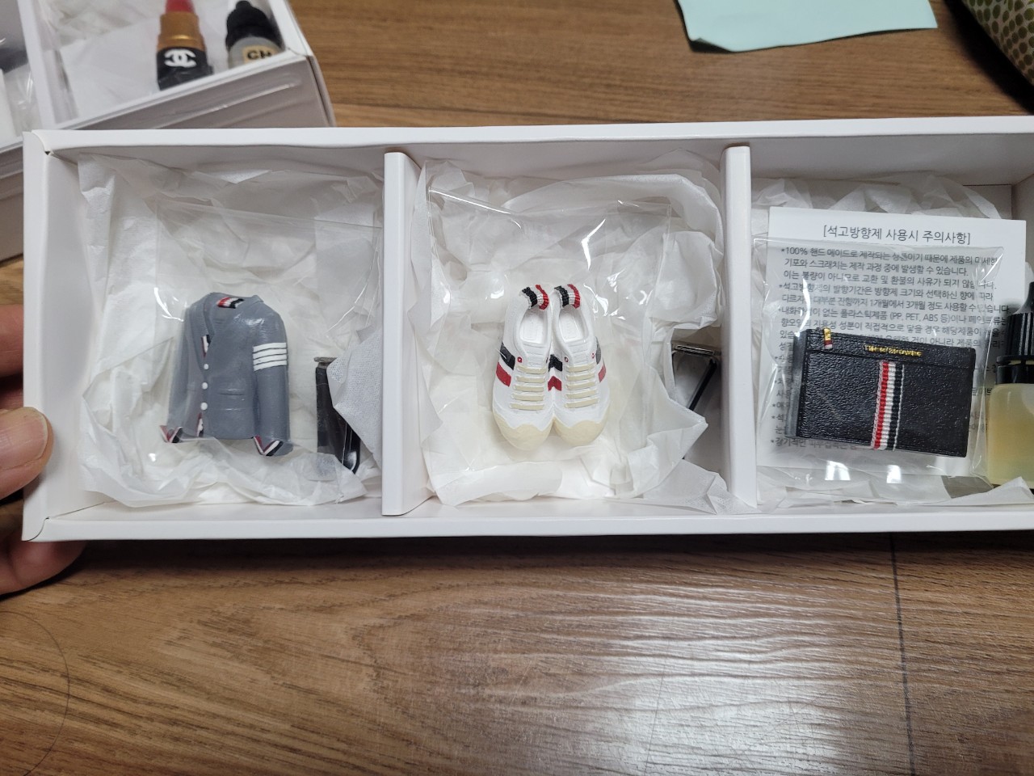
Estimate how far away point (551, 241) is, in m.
0.21
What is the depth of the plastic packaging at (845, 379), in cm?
22.8
